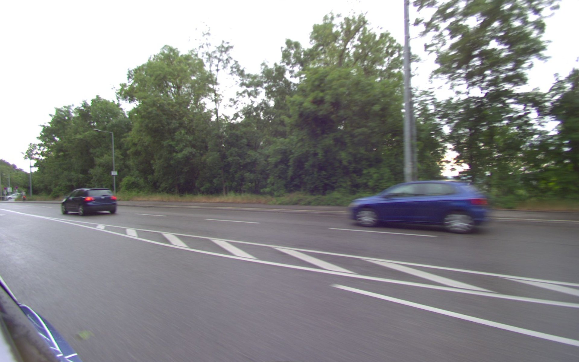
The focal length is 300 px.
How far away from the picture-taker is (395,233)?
8.89m

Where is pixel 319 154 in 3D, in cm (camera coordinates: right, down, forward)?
(197, -140, 1718)

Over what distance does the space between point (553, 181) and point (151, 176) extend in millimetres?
33858

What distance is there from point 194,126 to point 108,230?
707 inches

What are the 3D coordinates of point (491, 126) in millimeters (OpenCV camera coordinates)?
(8562, -2170, 12481)

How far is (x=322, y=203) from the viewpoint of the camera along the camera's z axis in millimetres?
16627

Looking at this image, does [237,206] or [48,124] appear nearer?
[237,206]

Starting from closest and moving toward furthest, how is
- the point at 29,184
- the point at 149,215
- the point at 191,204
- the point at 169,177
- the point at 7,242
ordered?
the point at 7,242, the point at 149,215, the point at 191,204, the point at 169,177, the point at 29,184

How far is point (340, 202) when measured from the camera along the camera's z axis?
15.7 metres

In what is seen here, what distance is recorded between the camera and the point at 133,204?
26.1 metres

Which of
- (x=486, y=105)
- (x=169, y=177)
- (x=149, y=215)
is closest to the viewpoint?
(x=486, y=105)

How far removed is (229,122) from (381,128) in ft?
45.9

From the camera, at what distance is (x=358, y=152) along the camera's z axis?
55.1 ft

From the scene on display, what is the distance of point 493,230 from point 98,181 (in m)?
44.2

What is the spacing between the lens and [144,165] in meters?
33.7

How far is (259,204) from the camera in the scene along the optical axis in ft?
63.1

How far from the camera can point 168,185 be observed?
1181 inches

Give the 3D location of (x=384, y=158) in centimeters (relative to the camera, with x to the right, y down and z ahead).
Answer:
(552, -114, 1668)

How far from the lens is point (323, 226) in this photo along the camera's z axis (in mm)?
10031

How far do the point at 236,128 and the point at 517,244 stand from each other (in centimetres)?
1995

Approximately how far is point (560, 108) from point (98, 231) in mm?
17267

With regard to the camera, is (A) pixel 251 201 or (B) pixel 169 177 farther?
(B) pixel 169 177

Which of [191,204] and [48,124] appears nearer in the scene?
[191,204]
